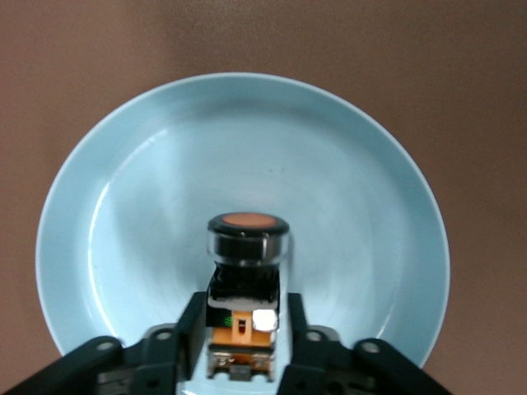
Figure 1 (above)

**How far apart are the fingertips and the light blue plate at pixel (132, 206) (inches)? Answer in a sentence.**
The straight-line distance between the gripper tips and the light blue plate at pixel (132, 206) is 3.2 in.

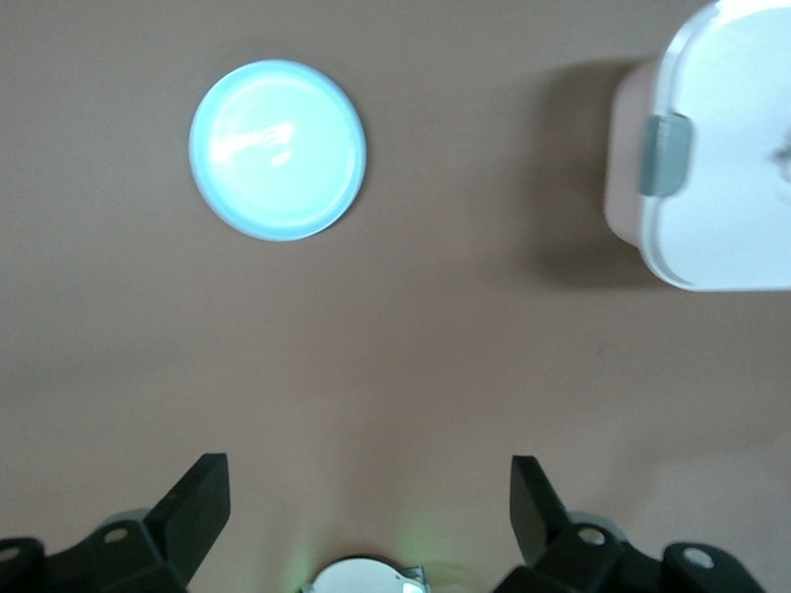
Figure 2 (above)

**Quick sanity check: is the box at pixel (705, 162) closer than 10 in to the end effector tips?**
no

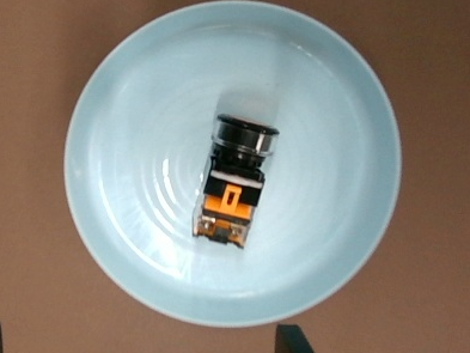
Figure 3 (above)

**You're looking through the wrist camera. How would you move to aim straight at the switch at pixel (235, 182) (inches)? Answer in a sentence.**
Pointing the fingers straight at the switch at pixel (235, 182) calls for a shift of 1.7 in to the right and 2.0 in up.

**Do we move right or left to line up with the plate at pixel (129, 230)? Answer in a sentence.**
To bring the tool in line with the plate at pixel (129, 230), nudge it left.

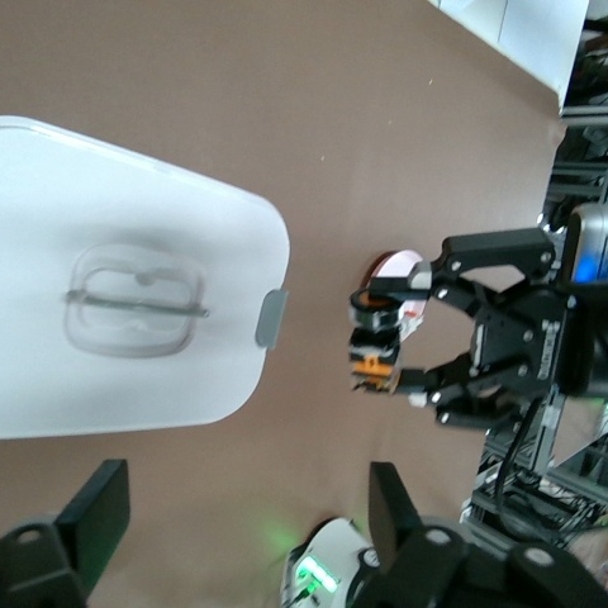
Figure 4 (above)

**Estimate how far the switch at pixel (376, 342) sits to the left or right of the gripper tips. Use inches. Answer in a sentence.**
The side offset from the fingertips to the switch at pixel (376, 342) works out to 3.0 in to the right.

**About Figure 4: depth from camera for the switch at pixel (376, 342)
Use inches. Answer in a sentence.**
The depth at the switch at pixel (376, 342) is 13.0 in.

